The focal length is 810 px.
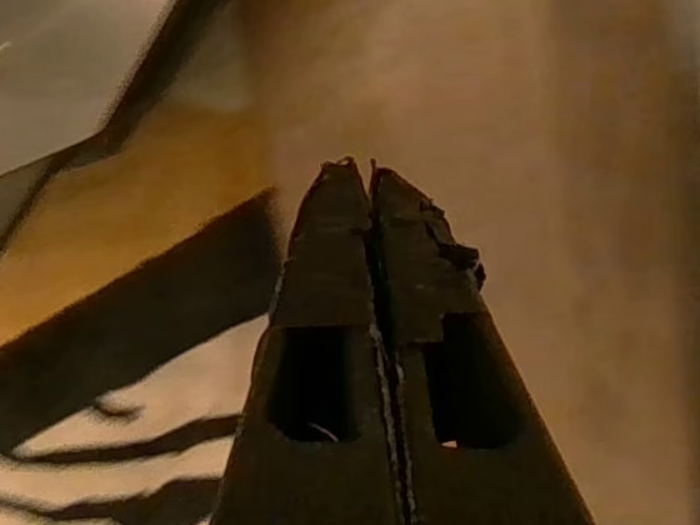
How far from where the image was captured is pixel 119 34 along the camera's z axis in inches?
14.75

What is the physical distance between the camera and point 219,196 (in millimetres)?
641

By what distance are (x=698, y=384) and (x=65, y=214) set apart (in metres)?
0.53

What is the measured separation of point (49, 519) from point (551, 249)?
517mm

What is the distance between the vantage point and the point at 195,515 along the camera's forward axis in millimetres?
726

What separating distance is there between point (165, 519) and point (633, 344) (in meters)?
0.43

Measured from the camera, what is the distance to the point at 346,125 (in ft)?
2.03

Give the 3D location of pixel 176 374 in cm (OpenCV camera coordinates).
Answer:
(-15.0, 9.6, 68.8)

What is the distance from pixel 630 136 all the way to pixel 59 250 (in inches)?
18.22

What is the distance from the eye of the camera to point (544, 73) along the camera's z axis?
59.4cm

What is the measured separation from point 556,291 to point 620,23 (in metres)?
0.20

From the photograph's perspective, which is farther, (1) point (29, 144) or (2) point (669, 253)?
(2) point (669, 253)

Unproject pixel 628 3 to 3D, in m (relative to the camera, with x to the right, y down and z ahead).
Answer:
(0.194, -0.183, 0.574)

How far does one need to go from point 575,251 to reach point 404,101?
0.17 meters

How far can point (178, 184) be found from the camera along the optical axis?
64.2 cm

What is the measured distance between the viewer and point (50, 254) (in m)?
0.67

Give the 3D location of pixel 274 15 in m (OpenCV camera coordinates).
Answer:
(-0.058, -0.187, 0.600)

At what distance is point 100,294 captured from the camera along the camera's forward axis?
2.213ft

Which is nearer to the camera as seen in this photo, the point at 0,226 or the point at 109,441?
the point at 0,226

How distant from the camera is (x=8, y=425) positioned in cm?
72.1
